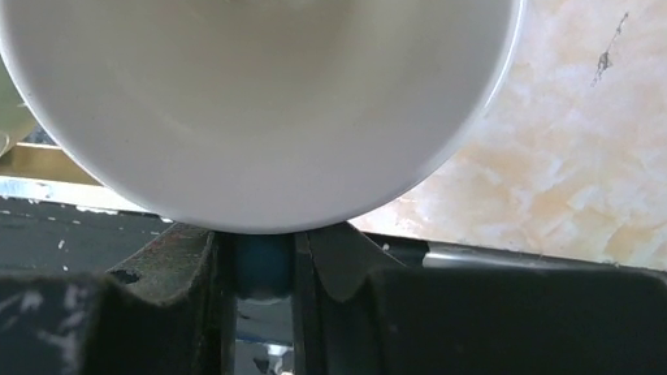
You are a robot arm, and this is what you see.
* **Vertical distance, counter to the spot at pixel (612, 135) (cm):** 0.0
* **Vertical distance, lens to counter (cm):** 17.9
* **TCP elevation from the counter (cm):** 5.1
